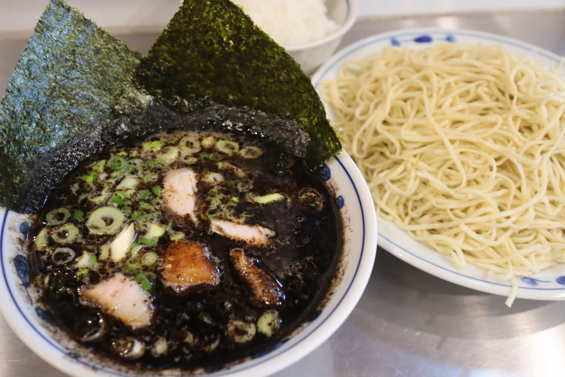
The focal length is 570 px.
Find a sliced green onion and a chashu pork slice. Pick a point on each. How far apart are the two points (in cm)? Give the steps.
Sliced green onion: at (105, 220), depth ≈ 32.7 cm
Chashu pork slice: at (121, 300), depth ≈ 29.4 cm
Offset in the image plane ≈ 4.3 cm
Depth offset = 32.7 - 29.4 = 3.3 cm
Total distance = √(offset in the image plane² + depth offset²) = √(4.3² + 3.3²) = 5.4 cm
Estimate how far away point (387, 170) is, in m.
0.44
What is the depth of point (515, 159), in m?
0.42
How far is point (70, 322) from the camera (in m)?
0.28
